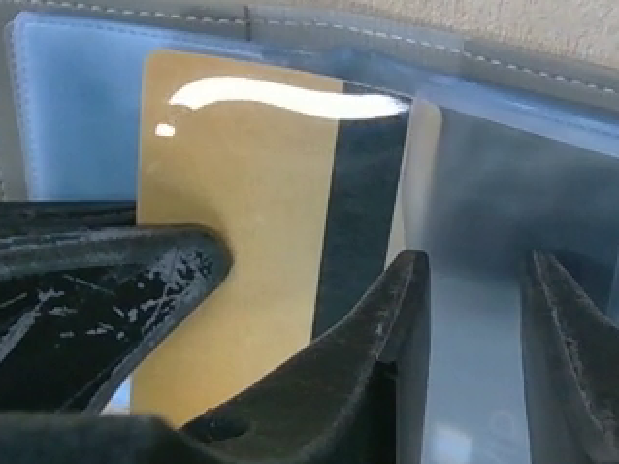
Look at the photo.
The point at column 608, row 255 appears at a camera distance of 144 mm.
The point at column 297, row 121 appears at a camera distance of 153 mm.
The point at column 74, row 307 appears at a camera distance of 154 mm.
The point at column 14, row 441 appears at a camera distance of 37 mm.
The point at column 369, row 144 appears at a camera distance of 150 mm.
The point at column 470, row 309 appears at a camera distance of 164 mm.
